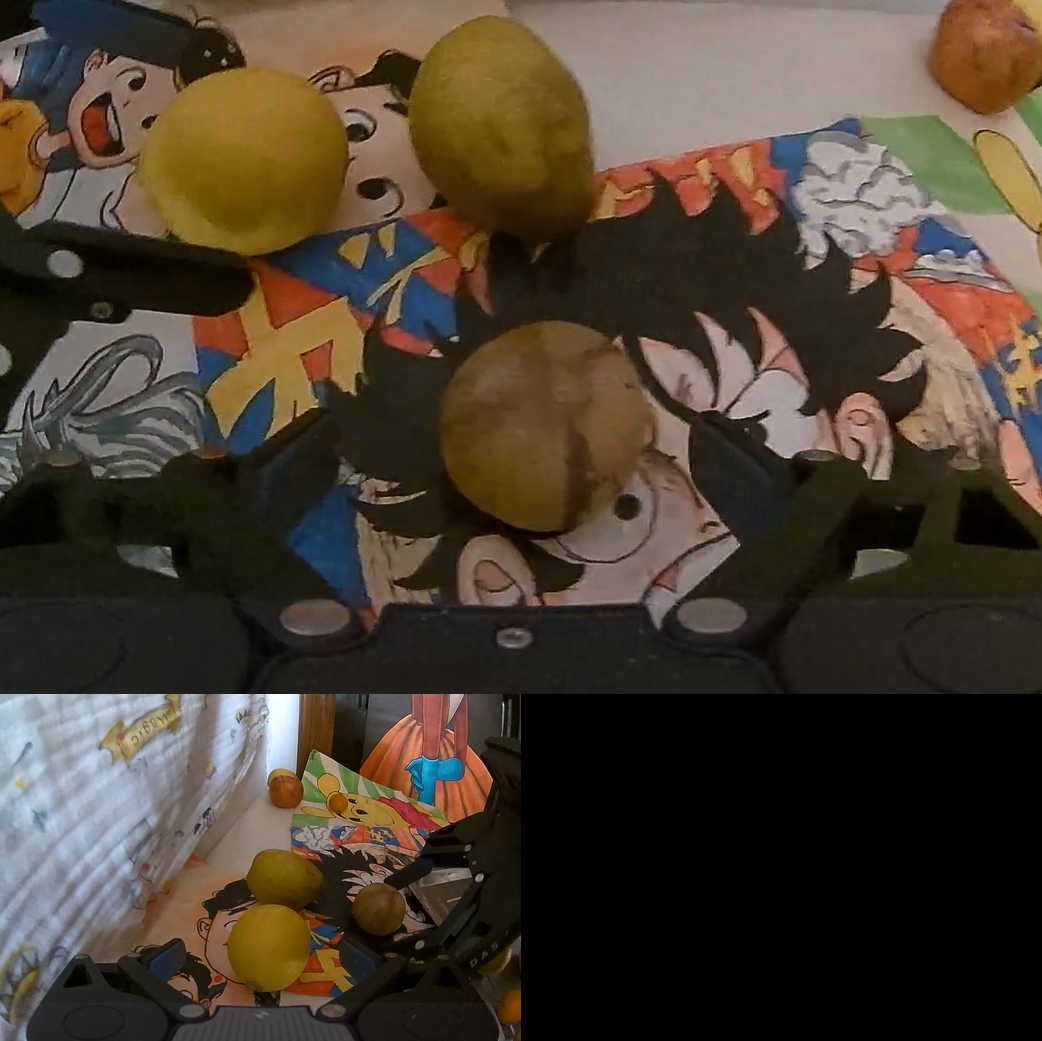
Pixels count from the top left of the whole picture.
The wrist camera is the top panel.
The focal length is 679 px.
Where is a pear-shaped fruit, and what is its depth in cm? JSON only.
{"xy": [503, 125], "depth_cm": 18.0}
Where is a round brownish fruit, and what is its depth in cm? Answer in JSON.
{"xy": [539, 424], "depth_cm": 13.7}
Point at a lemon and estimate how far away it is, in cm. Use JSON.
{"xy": [246, 162], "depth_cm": 16.6}
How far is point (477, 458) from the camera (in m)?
0.14
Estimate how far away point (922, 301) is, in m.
0.21
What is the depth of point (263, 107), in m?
0.17
